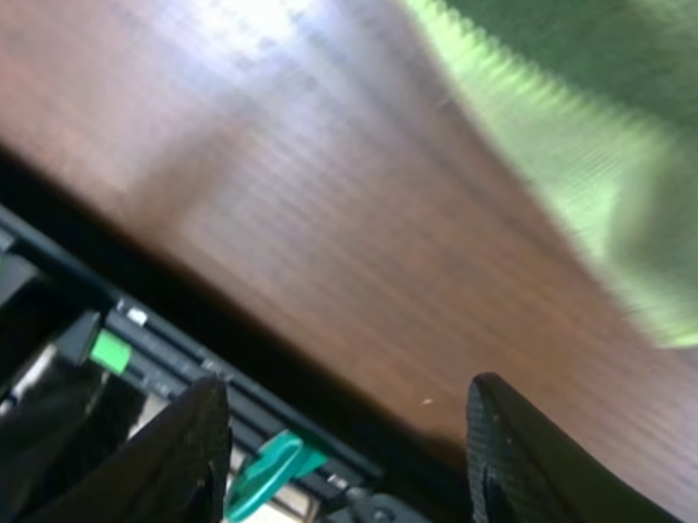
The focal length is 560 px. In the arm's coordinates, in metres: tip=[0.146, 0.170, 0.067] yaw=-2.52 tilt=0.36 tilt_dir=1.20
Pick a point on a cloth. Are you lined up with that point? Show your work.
Cloth: pixel (661, 36)
Going straight down, the gripper lands at: (431, 173)
Error right in the image ≈ 0.046 m
Error up in the image ≈ 0.046 m
Image right, in the arm's axes = (cos(yaw), sin(yaw)) = (cos(-2.52), sin(-2.52)) = (-0.813, -0.582)
Image up, in the arm's axes = (-sin(yaw), cos(yaw)) = (0.582, -0.813)
Move = error right * image right + error up * image up = 0.046 * (-0.813, -0.582) + 0.046 * (0.582, -0.813) = (-0.011, -0.064) m
New position = tip + move = (0.146, 0.170) + (-0.011, -0.064) = (0.135, 0.106) m
Length of the move = sqrt((-0.011)^2 + (-0.064)^2) = 0.065 m
Lined up (within 0.02 m)? 0.065 >= 0.02, so no
